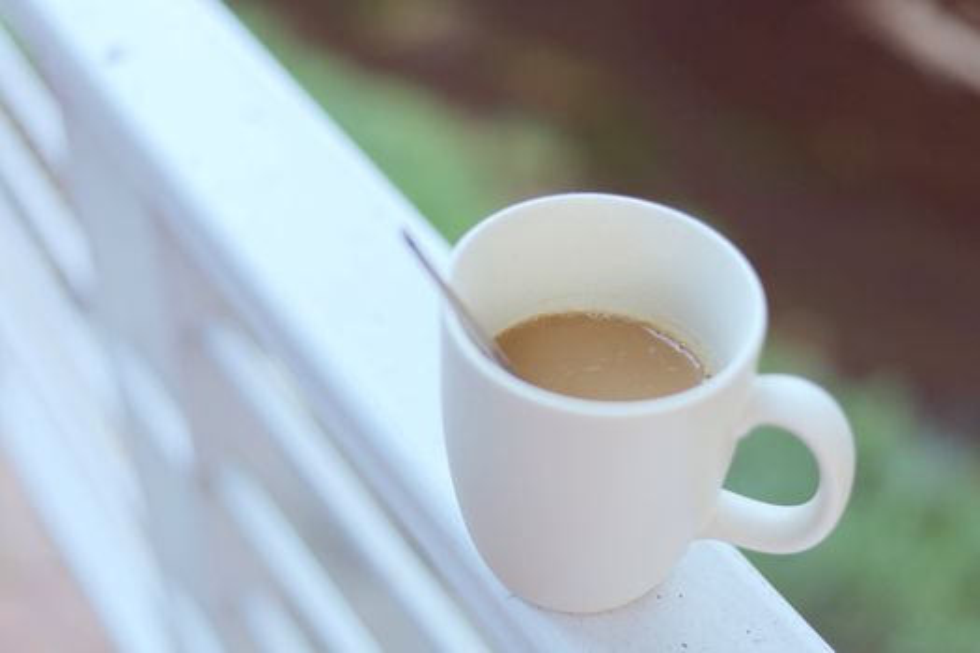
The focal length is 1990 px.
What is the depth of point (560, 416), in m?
0.52
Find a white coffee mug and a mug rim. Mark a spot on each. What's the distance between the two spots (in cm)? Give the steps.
White coffee mug: pixel (618, 456), depth: about 52.4 cm
Mug rim: pixel (611, 405), depth: about 51.8 cm
Difference in the image plane: about 1.4 cm
Depth difference = 52.4 - 51.8 = 0.6 cm
Distance = sqrt(difference in the image plane^2 + depth difference^2) = sqrt(1.4^2 + 0.6^2) = 1.5 cm
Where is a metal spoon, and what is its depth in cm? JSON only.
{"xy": [460, 308], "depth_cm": 54.0}
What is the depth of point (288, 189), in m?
0.72
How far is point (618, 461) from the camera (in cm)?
52.6
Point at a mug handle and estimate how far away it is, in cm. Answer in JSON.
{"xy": [826, 452], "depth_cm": 53.1}
